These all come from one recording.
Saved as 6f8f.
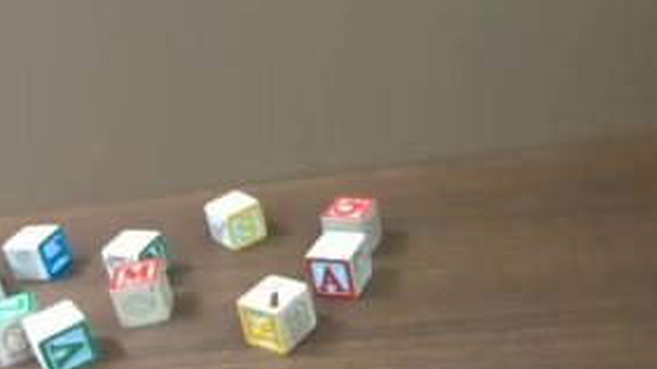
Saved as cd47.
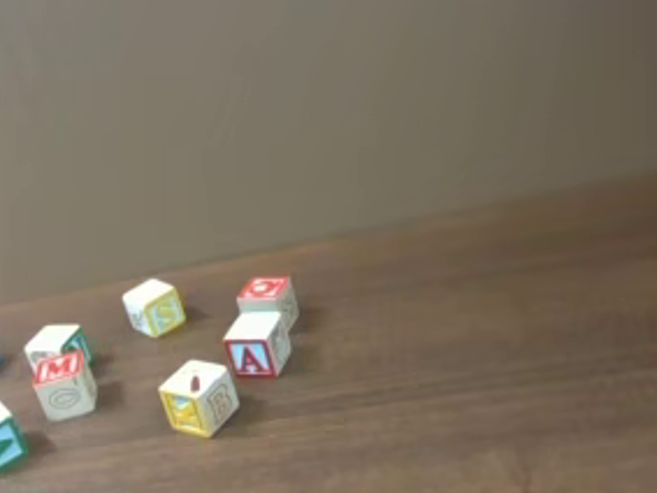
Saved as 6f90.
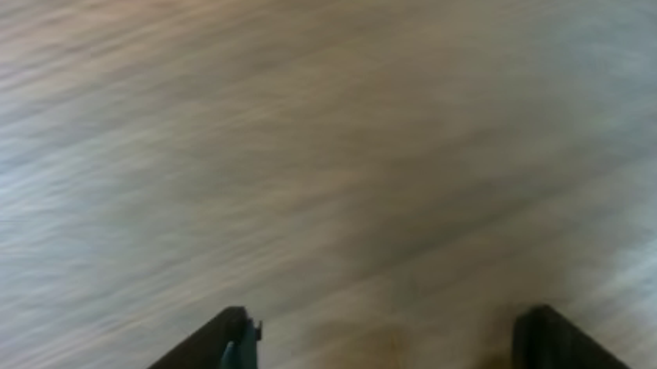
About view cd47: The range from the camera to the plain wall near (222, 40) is 57 centimeters.
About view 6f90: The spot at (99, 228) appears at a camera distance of 14 centimeters.
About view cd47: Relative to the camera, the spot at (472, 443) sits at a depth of 38 centimeters.
